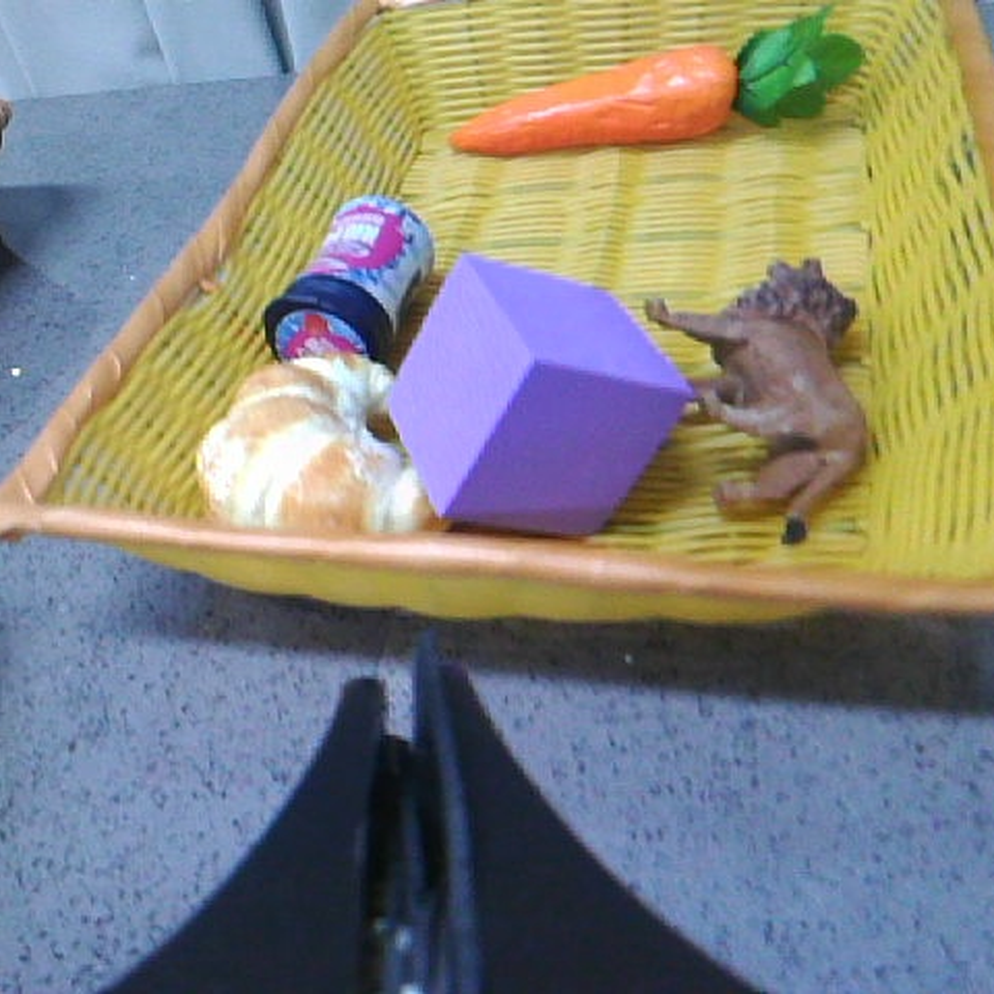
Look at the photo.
Explaining to a person looking back at the camera: is the brown toy animal on their left or right relative to the purple block located at (535,398)?
[A] left
[B] right
[A]
Tallying items from right to left across the image, does the croissant get tallied before the purple block located at (535,398)?
[A] yes
[B] no
[B]
Is the x-value of the brown toy animal larger than that of the croissant in the image?
[A] no
[B] yes
[B]
If a spotlight crossed the photo starting at the right edge, would it light the yellow basket located at (903,187) after or before lighting the centre?
[A] before
[B] after
[A]
If this photo were flipped top-to-bottom, on which side of centre would the yellow basket located at (903,187) be: left or right?
[A] left
[B] right
[B]
